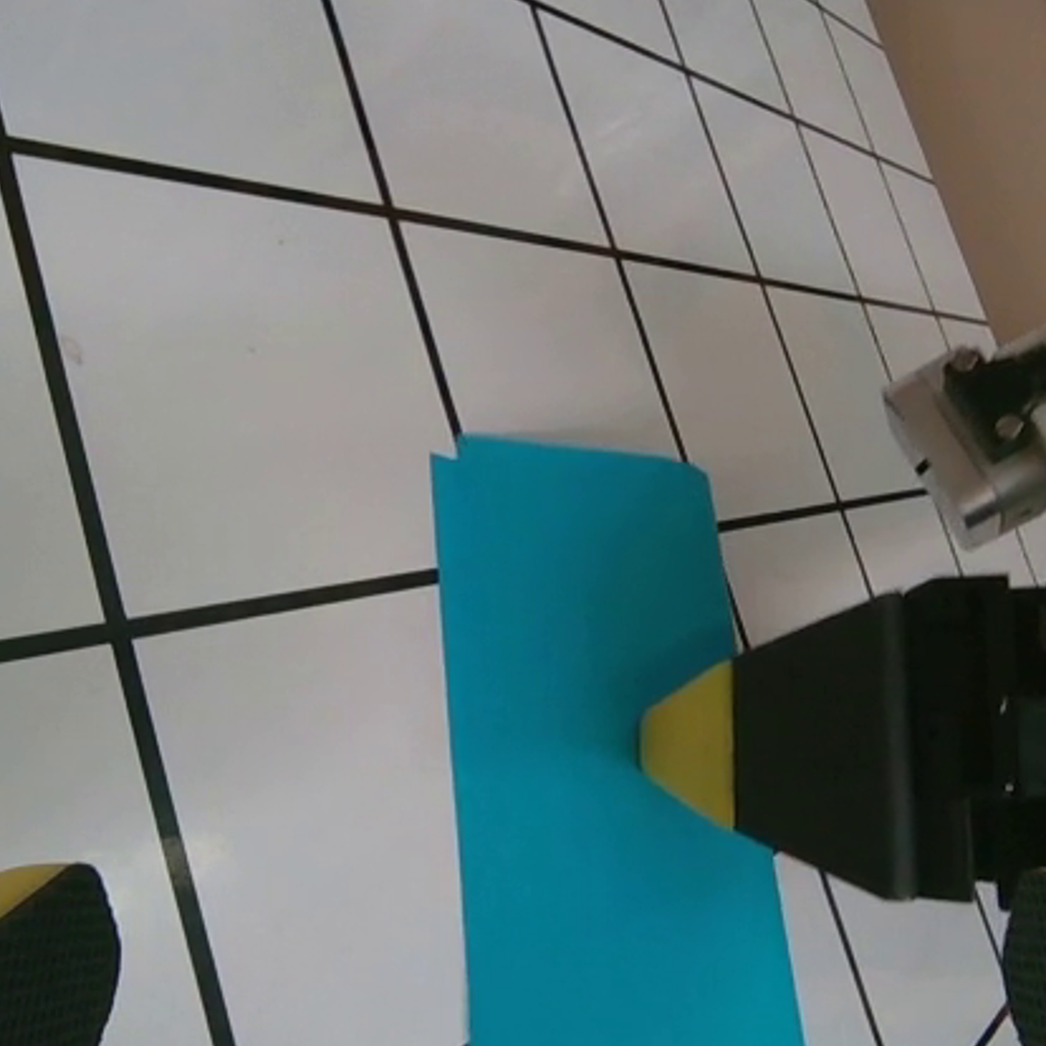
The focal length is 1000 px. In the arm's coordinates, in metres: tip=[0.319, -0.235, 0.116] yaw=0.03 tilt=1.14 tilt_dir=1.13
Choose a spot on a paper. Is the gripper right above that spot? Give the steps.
Paper: at (577, 771)
Spot straight below the gripper: (95, 976)
Offset right in the image ~ 0.110 m
Offset up in the image ~ 0.055 m
Image right, in the arm's axes = (cos(yaw), sin(yaw)) = (cos(0.03), sin(0.03)) = (1.000, 0.030)
Image up, in the arm's axes = (-sin(yaw), cos(yaw)) = (-0.030, 1.000)
Move = offset right * image right + offset up * image up = 0.110 * (1.000, 0.030) + 0.055 * (-0.030, 1.000) = (0.108, 0.058) m
New position = tip + move = (0.319, -0.235) + (0.108, 0.058) = (0.427, -0.177) m
Length of the move = sqrt(0.108**2 + 0.058**2) = 0.123 m
Lined up (within 0.02 m)? 0.123 >= 0.02, so no
